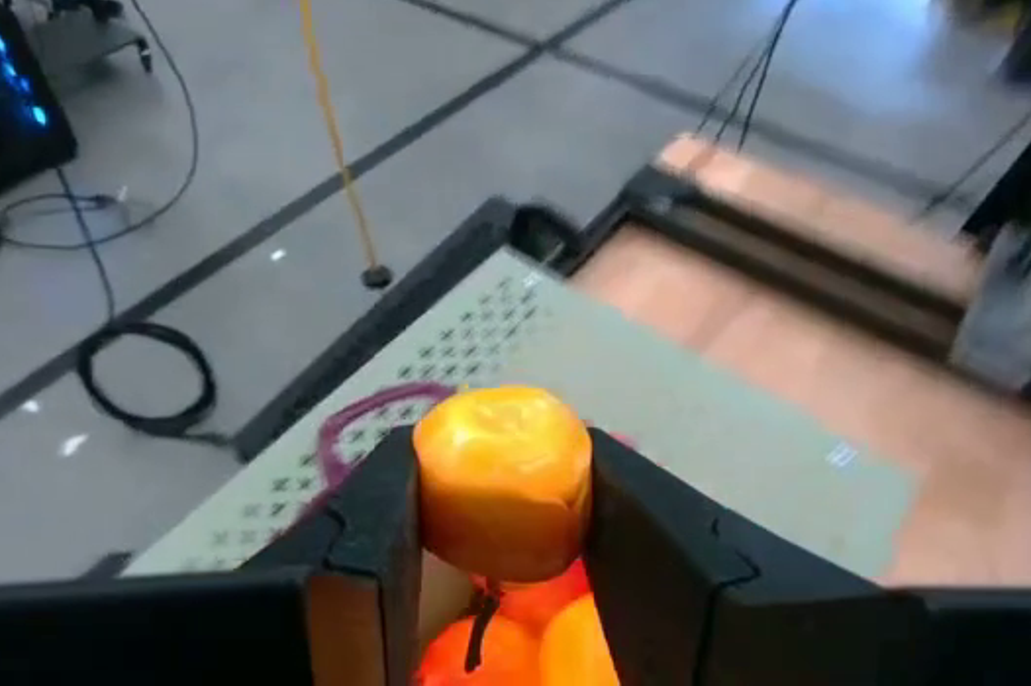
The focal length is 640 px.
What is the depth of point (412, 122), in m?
2.151
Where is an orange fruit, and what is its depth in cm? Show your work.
Position in the image: (504, 449)
Edges: (502, 387), (502, 581)
Span in pixels = 581 - 387 = 194 px
Physical span ≈ 2.7 cm
Distance from the camera = focal length × physical span / span in pixels = 640 × 2.7 / 194 = 8.9 cm
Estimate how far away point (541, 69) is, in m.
2.353
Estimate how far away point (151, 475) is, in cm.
134.8
